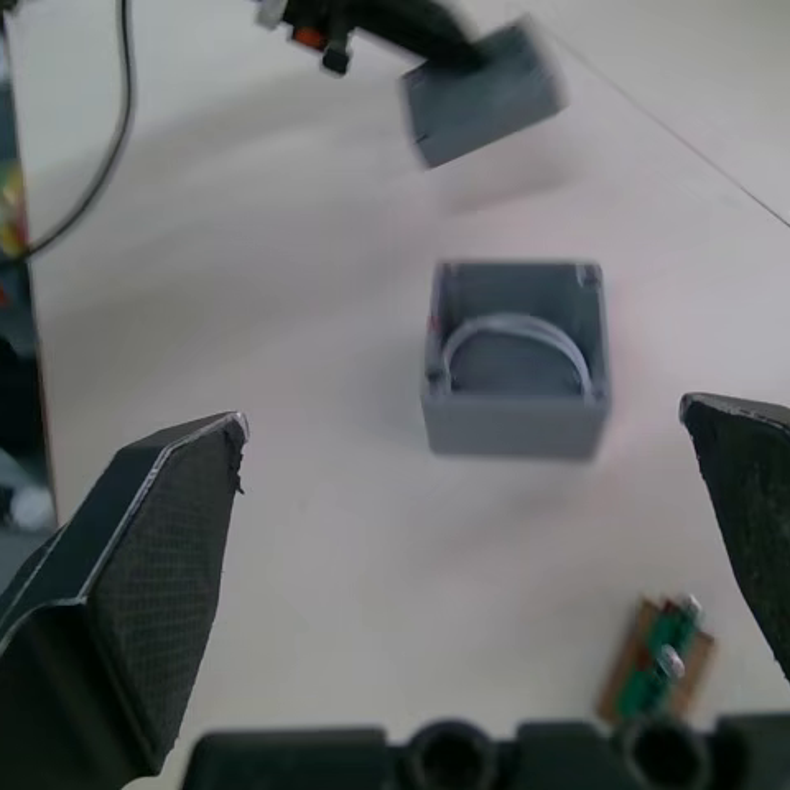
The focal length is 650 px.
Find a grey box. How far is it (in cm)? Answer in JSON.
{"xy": [463, 111], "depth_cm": 31.4}
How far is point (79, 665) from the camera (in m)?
0.061
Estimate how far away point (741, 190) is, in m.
0.364
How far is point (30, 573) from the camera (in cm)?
6.1
